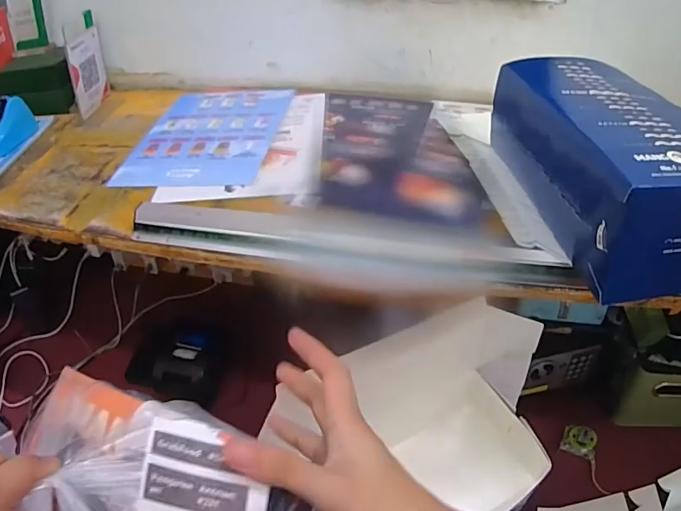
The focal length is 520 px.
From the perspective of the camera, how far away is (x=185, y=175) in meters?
0.622

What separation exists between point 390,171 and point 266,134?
0.668 feet

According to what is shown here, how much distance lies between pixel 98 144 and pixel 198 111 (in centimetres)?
16.9

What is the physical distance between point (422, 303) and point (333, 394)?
0.230m

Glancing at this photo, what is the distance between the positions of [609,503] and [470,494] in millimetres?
396

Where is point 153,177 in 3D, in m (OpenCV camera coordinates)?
(-0.241, -0.096, 0.624)

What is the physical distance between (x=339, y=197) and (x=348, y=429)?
0.360 metres

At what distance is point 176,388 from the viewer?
820mm

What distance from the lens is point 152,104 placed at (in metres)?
0.822

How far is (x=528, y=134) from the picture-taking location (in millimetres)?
495

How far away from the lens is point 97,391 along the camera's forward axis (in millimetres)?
269

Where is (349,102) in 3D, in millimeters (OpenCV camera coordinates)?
(12, -240, 782)

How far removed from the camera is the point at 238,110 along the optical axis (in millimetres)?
764

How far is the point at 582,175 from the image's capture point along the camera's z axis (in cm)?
38.3

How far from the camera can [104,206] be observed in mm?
582

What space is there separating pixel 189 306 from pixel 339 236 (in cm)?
52.4

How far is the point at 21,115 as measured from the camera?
28.57 inches

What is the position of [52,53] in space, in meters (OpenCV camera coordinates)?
(-0.589, -0.388, 0.856)
